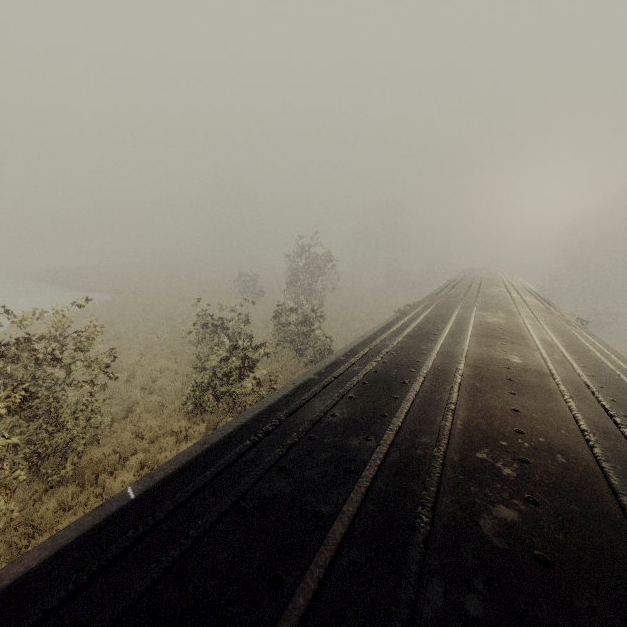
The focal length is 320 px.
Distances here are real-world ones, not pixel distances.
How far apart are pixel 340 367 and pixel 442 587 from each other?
2.38 metres

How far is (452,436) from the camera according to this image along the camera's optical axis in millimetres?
1985

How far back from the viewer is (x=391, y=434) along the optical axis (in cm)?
197

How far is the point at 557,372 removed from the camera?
3.20 metres

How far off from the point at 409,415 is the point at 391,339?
2.27m

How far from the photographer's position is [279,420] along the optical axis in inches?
89.5

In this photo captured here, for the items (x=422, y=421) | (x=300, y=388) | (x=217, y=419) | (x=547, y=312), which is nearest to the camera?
(x=422, y=421)

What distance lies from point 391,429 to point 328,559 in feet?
3.22

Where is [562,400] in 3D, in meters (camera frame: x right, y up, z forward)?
(2.06, -0.72, 2.63)

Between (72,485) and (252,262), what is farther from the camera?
(252,262)

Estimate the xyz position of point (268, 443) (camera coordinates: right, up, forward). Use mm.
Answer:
(-285, -826, 2026)

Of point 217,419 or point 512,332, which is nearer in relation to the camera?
point 512,332

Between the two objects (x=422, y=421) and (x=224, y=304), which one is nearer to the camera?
(x=422, y=421)

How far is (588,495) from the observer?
1.57m

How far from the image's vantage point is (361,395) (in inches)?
104

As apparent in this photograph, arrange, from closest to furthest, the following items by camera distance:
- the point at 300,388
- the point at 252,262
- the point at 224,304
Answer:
the point at 300,388 → the point at 224,304 → the point at 252,262

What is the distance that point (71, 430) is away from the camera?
7.42 m
